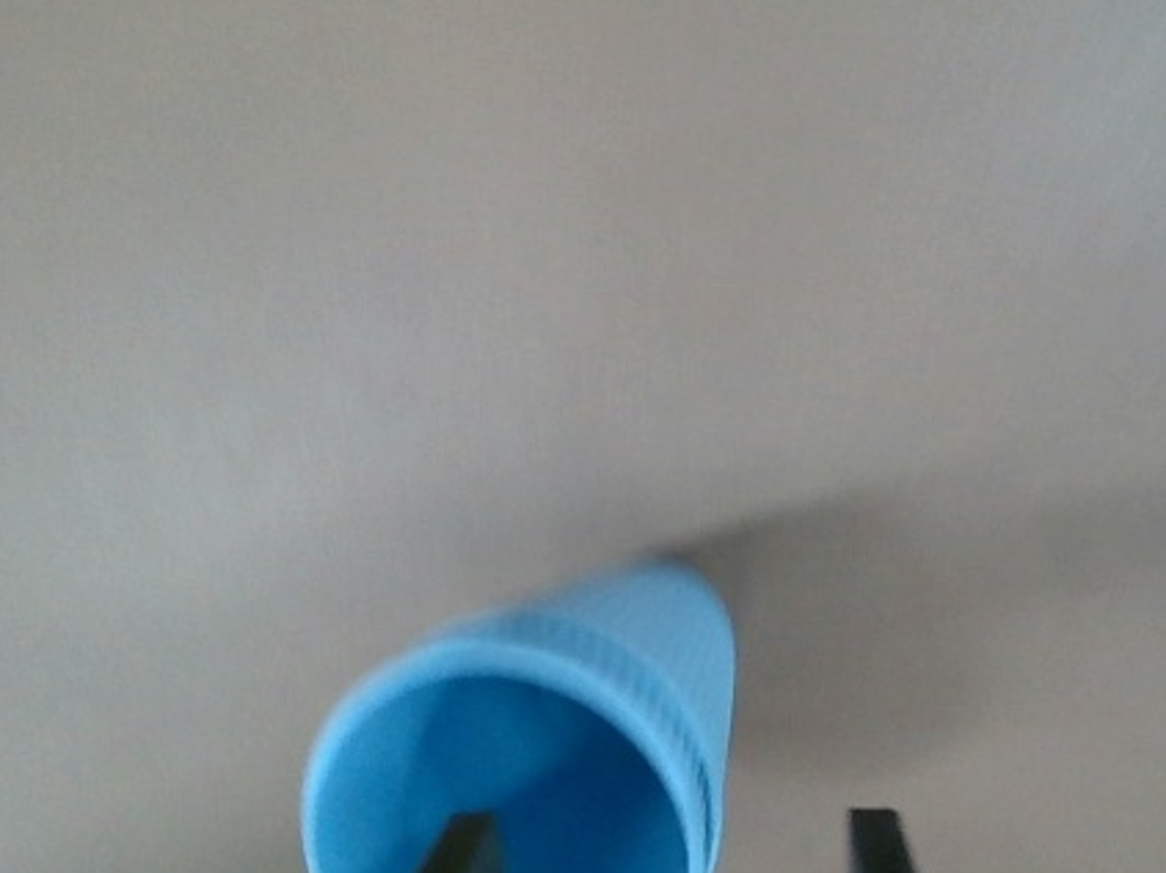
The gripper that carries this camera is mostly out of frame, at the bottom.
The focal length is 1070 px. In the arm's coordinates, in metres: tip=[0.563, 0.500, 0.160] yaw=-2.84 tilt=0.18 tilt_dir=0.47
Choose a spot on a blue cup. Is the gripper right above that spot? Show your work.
Blue cup: pixel (566, 742)
Where the gripper would land: (704, 791)
Error right in the picture: about -0.058 m
Error up in the picture: about -0.032 m, after correcting for the viewing angle (in raw pixels, the point is above the landing spot)
Picture right, in the arm's axes = (cos(yaw), sin(yaw)) = (cos(-2.84), sin(-2.84)) = (-0.955, -0.297)
Picture up, in the arm's axes = (-sin(yaw), cos(yaw)) = (0.297, -0.955)
Move = error right * picture right + error up * picture up = -0.058 * (-0.955, -0.297) + (-0.032) * (0.297, -0.955) = (0.046, 0.048) m
New position = tip + move = (0.563, 0.500) + (0.046, 0.048) = (0.609, 0.548) m
Length of the move = sqrt(0.046^2 + 0.048^2) = 0.066 m
Lined up (within 0.02 m)? 0.066 >= 0.02, so no
